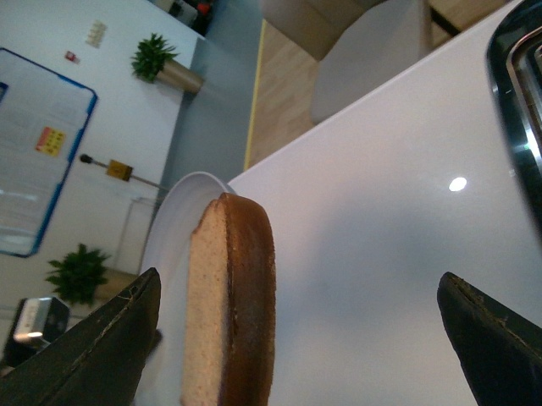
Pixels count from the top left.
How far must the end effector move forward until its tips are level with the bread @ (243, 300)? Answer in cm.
about 2.0 cm
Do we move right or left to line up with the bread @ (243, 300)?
left
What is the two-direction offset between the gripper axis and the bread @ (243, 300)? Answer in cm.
left 1.9 cm; down 2.8 cm
